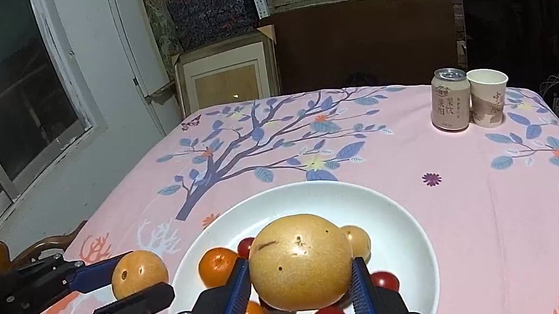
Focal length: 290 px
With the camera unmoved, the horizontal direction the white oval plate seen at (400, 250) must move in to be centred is left.
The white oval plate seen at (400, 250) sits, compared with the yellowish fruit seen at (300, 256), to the right in the photo.
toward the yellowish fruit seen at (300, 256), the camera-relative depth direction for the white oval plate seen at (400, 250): closer
